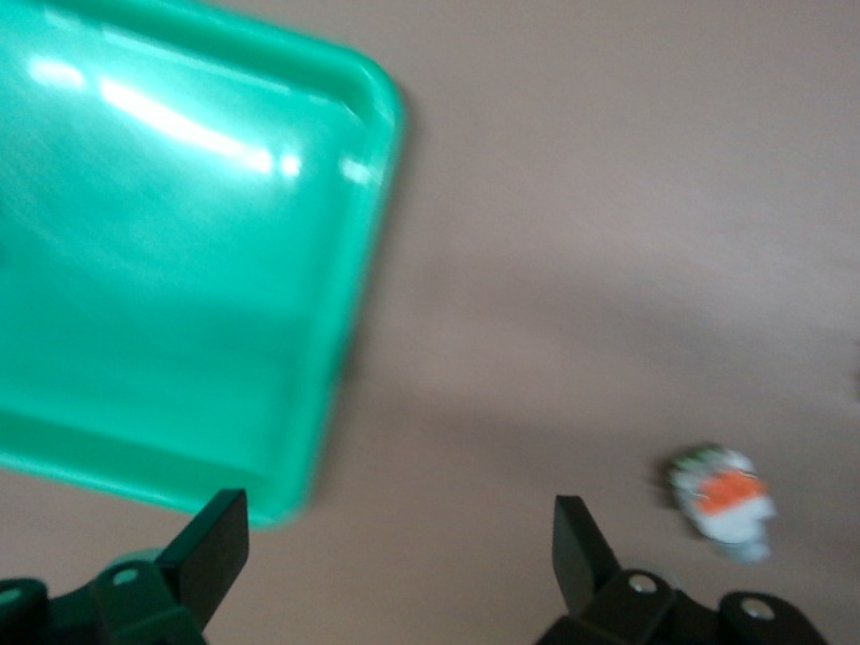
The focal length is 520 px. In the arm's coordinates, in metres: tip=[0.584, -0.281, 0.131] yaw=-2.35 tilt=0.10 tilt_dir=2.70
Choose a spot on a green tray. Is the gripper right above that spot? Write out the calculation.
Green tray: pixel (198, 157)
Where the gripper would land: (408, 393)
Error right in the picture ≈ -0.104 m
Error up in the picture ≈ 0.131 m
Picture right, in the arm's axes = (cos(yaw), sin(yaw)) = (cos(-2.35), sin(-2.35)) = (-0.703, -0.711)
Picture up, in the arm's axes = (-sin(yaw), cos(yaw)) = (0.711, -0.703)
Move = error right × picture right + error up × picture up = -0.104 × (-0.703, -0.711) + 0.131 × (0.711, -0.703) = (0.166, -0.018) m
Goal = tip + move = (0.584, -0.281) + (0.166, -0.018) = (0.750, -0.299) m
Distance to move = √(0.166² + (-0.018)²) = 0.167 m
Lined up (within 0.02 m)? 0.167 ≥ 0.02, so no
